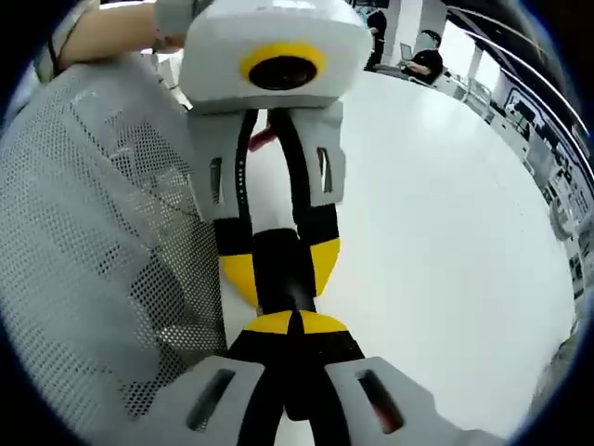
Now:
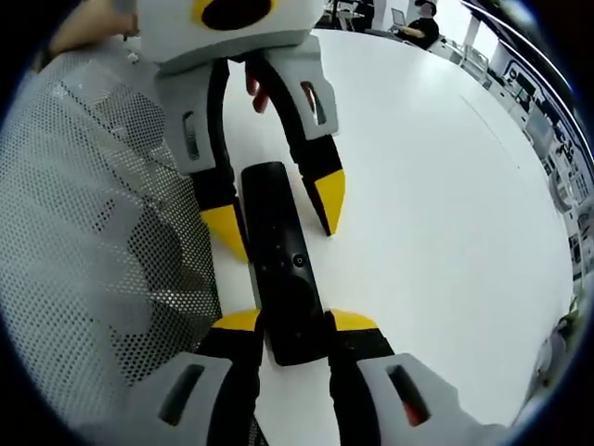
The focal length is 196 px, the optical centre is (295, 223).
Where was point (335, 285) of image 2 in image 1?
hidden
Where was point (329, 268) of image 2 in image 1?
hidden
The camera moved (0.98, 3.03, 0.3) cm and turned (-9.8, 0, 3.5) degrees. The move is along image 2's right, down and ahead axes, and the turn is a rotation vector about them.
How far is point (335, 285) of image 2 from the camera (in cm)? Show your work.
Same point in image 1: hidden, so can't triangulate
Estimated depth ~ 13.9 cm
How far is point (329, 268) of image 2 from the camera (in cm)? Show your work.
Same point in image 1: hidden, so can't triangulate
Estimated depth ~ 14.4 cm
